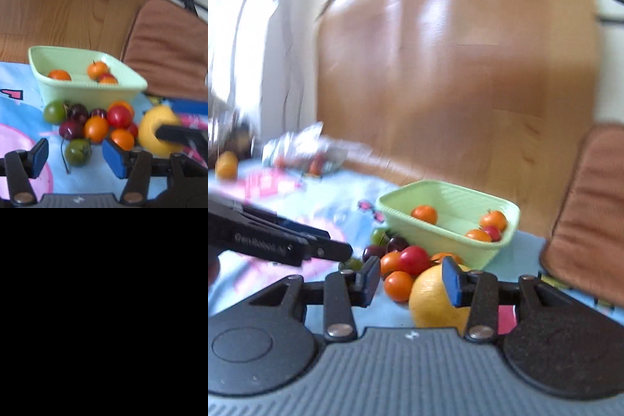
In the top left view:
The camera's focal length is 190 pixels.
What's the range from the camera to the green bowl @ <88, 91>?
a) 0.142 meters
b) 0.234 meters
b
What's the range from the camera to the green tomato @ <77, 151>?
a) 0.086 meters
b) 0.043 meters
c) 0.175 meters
c
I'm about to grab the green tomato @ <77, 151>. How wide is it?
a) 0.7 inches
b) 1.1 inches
b
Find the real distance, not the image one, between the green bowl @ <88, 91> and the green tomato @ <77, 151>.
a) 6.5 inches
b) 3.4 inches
b
